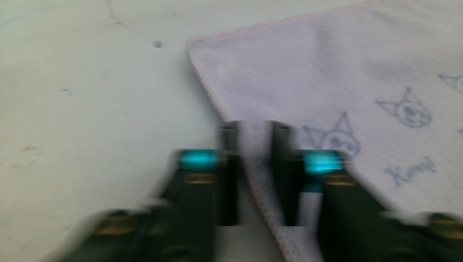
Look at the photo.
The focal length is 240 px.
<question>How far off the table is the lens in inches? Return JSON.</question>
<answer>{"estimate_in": 4.0}</answer>
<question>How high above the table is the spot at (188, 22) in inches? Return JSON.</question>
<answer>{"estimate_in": 0.0}</answer>
